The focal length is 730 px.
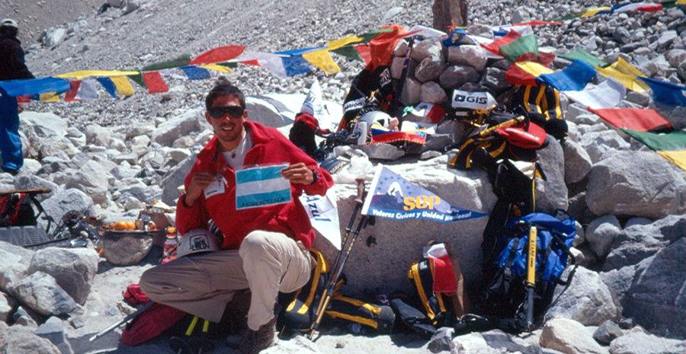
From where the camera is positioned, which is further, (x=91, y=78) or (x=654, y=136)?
(x=91, y=78)

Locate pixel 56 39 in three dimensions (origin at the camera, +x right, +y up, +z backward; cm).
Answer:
(-1102, 527, -2783)

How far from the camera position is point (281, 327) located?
4.95 metres

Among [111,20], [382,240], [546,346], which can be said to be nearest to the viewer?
[546,346]

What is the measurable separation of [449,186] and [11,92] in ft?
13.3

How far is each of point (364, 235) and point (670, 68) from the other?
21.2 ft

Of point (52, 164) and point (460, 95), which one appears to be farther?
point (52, 164)

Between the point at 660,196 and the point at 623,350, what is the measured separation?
2.46 meters

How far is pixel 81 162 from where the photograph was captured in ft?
31.3

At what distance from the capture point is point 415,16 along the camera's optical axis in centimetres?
1652

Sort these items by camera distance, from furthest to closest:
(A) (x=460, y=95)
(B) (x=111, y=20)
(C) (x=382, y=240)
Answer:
(B) (x=111, y=20) → (A) (x=460, y=95) → (C) (x=382, y=240)

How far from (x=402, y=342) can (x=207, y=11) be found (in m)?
21.2

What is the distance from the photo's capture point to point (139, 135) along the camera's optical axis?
1226cm

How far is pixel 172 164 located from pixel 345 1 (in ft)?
37.2

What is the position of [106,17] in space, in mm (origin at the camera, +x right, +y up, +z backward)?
(-9360, 6330, -28672)

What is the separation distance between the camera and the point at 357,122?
6871 millimetres

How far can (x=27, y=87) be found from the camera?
6688 millimetres

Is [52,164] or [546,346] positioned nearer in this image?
[546,346]

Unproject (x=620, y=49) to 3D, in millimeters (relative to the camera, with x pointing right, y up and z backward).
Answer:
(4305, 1990, -11266)

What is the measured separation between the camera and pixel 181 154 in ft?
31.8

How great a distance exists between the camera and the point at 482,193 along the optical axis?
19.4 ft

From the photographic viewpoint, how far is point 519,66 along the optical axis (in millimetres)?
6543

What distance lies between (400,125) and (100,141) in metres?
6.15
